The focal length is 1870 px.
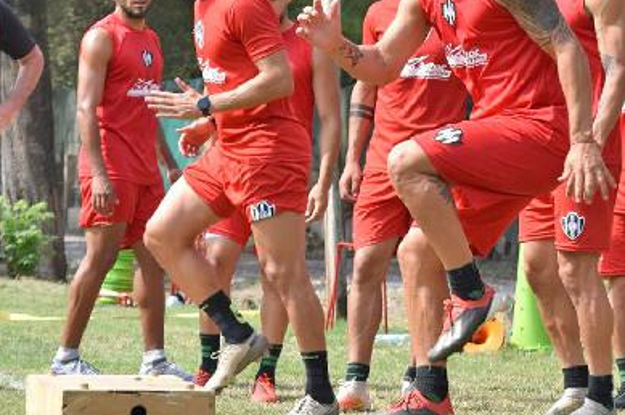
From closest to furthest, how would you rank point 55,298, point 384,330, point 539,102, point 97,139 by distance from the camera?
1. point 539,102
2. point 97,139
3. point 384,330
4. point 55,298

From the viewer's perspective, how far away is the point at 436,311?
26.1 feet

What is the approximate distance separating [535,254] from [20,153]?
15.4 m

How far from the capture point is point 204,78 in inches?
365

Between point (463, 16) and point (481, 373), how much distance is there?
4.52m

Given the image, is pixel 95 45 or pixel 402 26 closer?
pixel 402 26

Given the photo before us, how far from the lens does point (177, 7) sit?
85.2 feet

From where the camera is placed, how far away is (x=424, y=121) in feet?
32.4

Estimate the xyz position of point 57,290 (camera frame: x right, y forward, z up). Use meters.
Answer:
(-2.74, 20.37, -0.89)

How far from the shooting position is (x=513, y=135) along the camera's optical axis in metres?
7.49

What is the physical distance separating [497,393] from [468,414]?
3.79ft

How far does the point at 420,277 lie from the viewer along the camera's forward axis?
7955 mm

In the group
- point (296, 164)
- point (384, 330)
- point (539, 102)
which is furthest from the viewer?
point (384, 330)

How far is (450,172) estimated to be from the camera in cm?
728

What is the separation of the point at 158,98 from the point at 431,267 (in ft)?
5.09

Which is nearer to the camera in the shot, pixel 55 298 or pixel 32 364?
pixel 32 364

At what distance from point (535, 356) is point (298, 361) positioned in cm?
187

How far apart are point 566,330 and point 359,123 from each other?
2.03m

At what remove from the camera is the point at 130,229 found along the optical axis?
36.5 feet

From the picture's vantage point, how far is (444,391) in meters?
7.47

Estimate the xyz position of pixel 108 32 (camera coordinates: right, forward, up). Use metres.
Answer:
(-1.18, 10.92, 1.01)

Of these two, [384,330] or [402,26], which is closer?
[402,26]

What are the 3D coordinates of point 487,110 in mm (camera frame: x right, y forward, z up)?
(728, 7741, 404)
